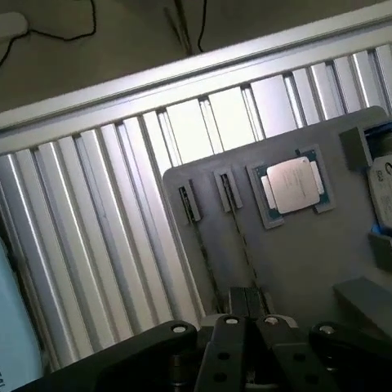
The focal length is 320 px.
Along the camera's viewing axis, the square silver processor chip @ 291,184 is 26.7 cm out.
The slatted aluminium table @ 123,221 sits 29.8 cm from the camera.
Between the spot at 176,49 and the spot at 346,257, the nearer to the camera turns out to be the spot at 346,257.
The actual distance between the slatted aluminium table @ 123,221 and the spot at 176,49 is close to 97.3 cm.
In camera coordinates, the spot at 121,257 has a depth of 29.9 cm.
